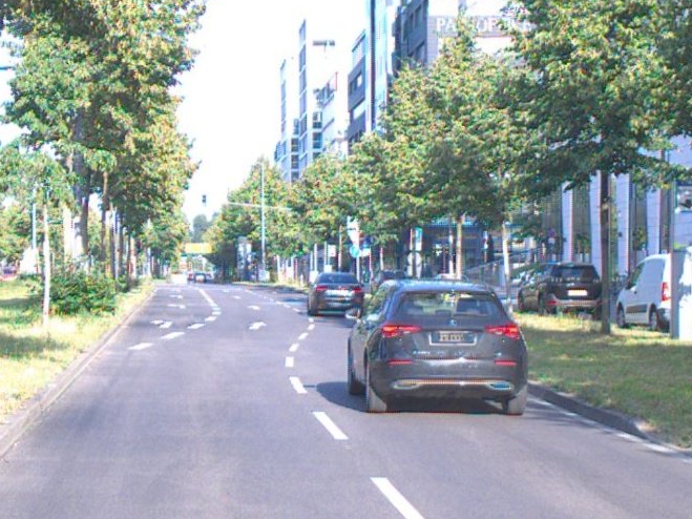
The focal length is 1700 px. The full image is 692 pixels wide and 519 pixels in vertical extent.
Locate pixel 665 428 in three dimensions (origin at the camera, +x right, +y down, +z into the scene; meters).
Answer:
(3.09, 1.56, 16.82)

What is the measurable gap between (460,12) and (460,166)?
40.9ft

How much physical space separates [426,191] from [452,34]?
16.6 feet

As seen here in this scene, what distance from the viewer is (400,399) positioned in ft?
60.6

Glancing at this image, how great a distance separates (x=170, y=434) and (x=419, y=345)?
132 inches

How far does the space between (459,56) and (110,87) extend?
16.0 meters

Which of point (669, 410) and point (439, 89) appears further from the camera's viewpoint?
point (439, 89)

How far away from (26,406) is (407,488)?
19.0ft

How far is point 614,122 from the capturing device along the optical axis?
3395 centimetres

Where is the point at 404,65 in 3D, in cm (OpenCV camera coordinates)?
(222, -709, 6556)

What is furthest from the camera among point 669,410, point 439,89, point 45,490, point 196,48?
point 439,89

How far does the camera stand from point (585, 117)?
3517cm

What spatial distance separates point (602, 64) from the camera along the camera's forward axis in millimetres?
34850

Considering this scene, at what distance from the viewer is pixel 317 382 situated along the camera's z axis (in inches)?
912

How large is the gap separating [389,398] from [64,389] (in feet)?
15.4

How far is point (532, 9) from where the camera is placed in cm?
3663

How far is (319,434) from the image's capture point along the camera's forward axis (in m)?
16.0

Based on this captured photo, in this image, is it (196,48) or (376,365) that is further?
(196,48)

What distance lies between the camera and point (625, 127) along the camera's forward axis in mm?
33653

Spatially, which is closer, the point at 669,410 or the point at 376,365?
the point at 669,410

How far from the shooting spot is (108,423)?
53.7 ft

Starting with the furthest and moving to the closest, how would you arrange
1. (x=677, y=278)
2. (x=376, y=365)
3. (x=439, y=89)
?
(x=439, y=89) > (x=677, y=278) > (x=376, y=365)

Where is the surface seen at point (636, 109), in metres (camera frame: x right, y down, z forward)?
(5.75, -2.83, 34.30)
